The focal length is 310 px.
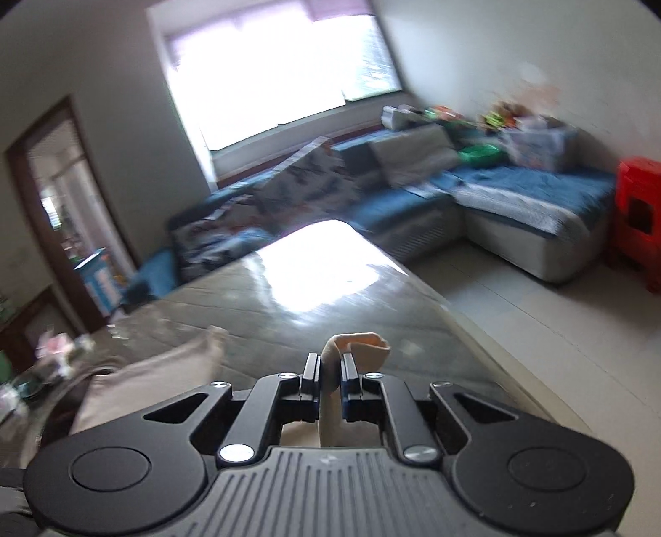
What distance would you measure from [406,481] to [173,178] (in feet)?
7.847

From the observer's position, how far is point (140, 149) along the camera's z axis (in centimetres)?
186.1

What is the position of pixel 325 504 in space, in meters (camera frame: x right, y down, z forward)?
(-0.001, 0.039, 0.041)

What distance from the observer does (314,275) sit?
0.493 metres

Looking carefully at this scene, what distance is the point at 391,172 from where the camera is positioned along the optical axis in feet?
6.951

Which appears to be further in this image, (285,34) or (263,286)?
(285,34)

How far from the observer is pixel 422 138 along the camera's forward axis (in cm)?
209.6

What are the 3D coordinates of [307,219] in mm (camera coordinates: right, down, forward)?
(-148, -312, 1974)

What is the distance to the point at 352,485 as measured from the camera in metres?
0.046

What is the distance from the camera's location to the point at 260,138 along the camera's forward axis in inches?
104.04

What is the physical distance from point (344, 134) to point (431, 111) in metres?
0.795

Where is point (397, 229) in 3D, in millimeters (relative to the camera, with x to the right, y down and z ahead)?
(366, -217, 1663)

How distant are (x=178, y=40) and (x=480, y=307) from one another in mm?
3335

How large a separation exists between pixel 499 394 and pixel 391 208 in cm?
159.7

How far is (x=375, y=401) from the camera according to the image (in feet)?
0.302

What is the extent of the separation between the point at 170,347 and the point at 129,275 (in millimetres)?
4482

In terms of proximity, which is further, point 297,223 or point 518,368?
point 297,223

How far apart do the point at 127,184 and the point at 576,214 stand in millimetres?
2722

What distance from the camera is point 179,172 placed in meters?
2.010

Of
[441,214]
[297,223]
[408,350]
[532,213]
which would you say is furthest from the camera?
[297,223]

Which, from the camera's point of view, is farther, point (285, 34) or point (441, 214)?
point (285, 34)

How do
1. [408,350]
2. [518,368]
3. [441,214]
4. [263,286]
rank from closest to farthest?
[518,368] → [408,350] → [263,286] → [441,214]

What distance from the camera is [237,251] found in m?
1.788
